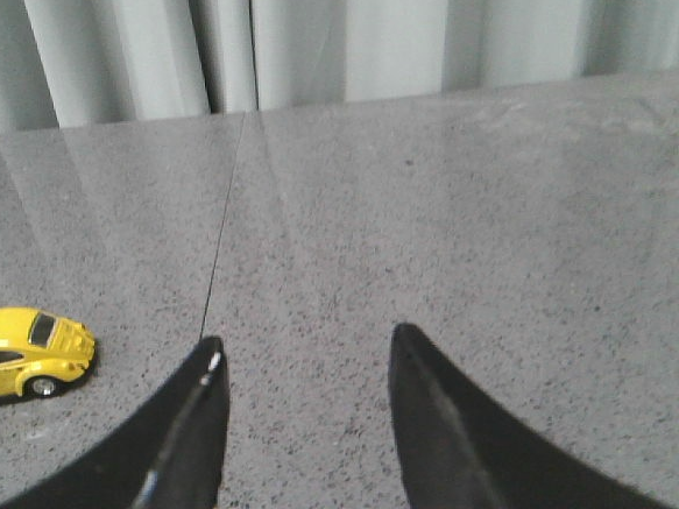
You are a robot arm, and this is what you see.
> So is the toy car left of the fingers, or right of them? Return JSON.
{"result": "left"}
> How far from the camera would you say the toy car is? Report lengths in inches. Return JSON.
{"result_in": 12.2}
